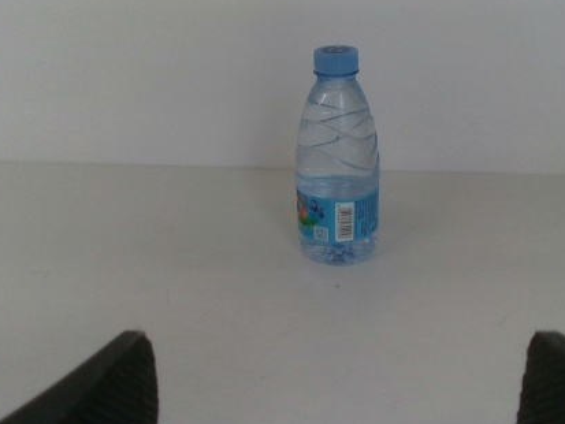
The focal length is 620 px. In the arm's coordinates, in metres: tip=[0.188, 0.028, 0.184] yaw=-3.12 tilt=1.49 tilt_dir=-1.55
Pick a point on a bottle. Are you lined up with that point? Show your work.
Bottle: at (337, 166)
Spot straight below the gripper: below the picture
Error right in the picture: about 0.012 m
Error up in the picture: about 0.333 m
Picture right, in the arm's axes = (cos(yaw), sin(yaw)) = (cos(-3.12), sin(-3.12)) = (-1.000, -0.022)
Picture up, in the arm's axes = (-sin(yaw), cos(yaw)) = (0.022, -1.000)
Move = error right * picture right + error up * picture up = 0.012 * (-1.000, -0.022) + 0.333 * (0.022, -1.000) = (-0.005, -0.333) m
Target = tip + move = (0.188, 0.028) + (-0.005, -0.333) = (0.183, -0.305) m
Length of the move = sqrt((-0.005)^2 + (-0.333)^2) = 0.333 m
Lined up (within 0.02 m)? 0.333 >= 0.02, so no
